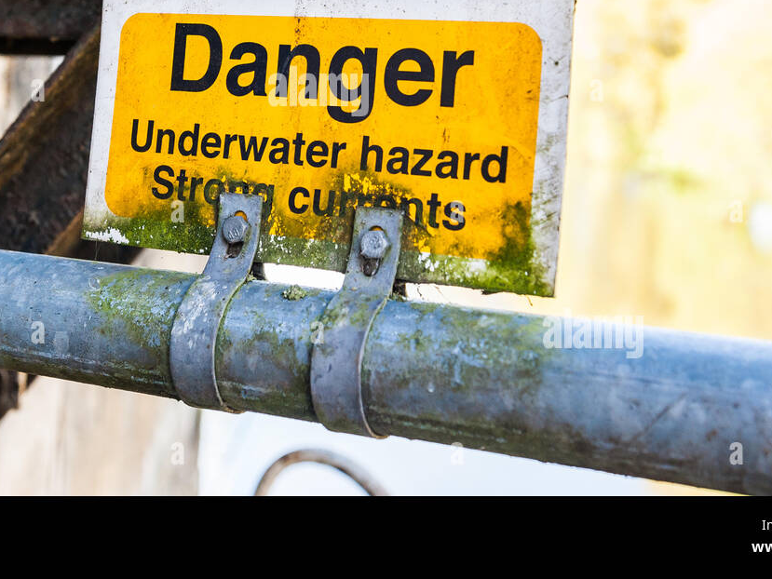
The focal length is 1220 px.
1. bigger one? the sign mounting bracket @ (354, 321) vs the yellow rectangular label
the yellow rectangular label
2. Guess how far the yellow rectangular label is from the lens.
50.4cm
3. Between the sign mounting bracket @ (354, 321) and the yellow rectangular label @ (333, 136), what's the distance?
8.5cm
